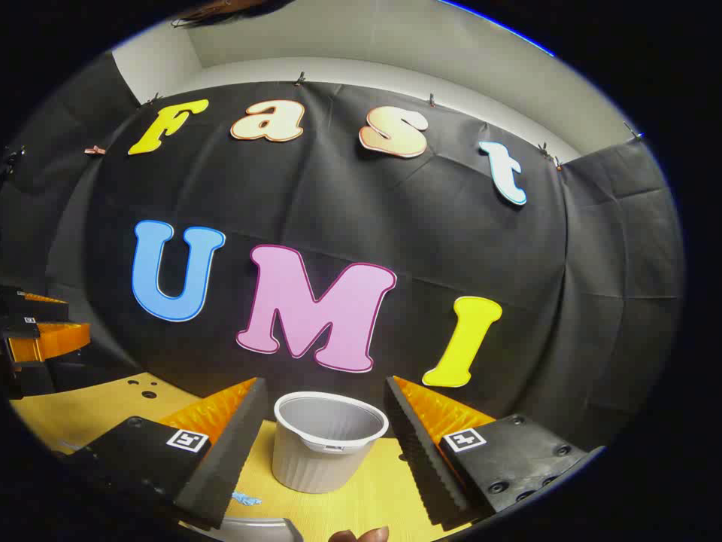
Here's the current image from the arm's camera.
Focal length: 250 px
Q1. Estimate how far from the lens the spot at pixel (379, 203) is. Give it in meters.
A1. 0.573 m

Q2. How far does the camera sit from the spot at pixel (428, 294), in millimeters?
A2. 584 mm

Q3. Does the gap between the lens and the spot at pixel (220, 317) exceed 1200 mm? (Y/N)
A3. N

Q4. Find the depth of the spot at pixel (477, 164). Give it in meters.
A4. 0.594 m

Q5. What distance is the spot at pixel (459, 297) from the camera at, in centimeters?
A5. 59.0 cm

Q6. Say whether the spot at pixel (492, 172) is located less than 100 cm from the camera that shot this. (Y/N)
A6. Y

